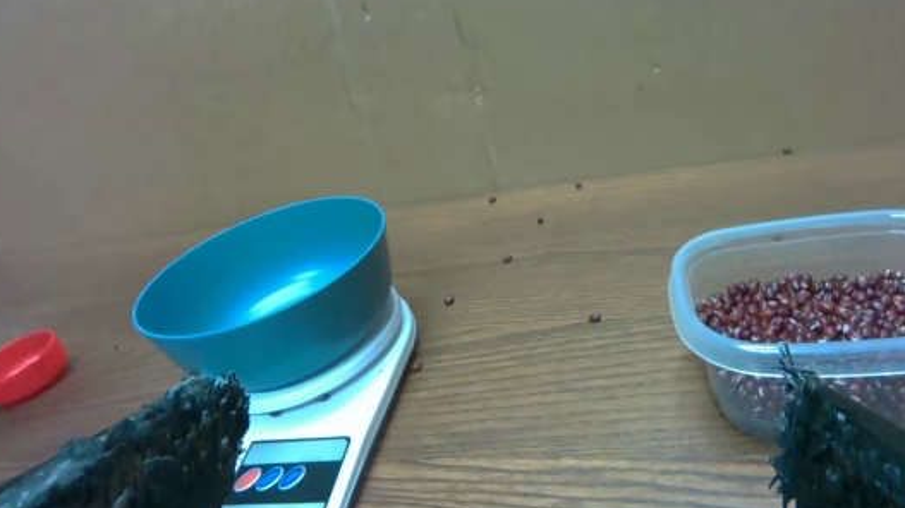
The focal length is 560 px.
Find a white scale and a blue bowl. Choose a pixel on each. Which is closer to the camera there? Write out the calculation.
White scale: pixel (315, 419), depth ≈ 34.1 cm
Blue bowl: pixel (236, 302), depth ≈ 42.8 cm
Compare the depths: 34.1 < 42.8
Closer to the camera: white scale
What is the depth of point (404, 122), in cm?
64.0
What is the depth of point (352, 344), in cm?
35.5
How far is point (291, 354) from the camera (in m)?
0.327
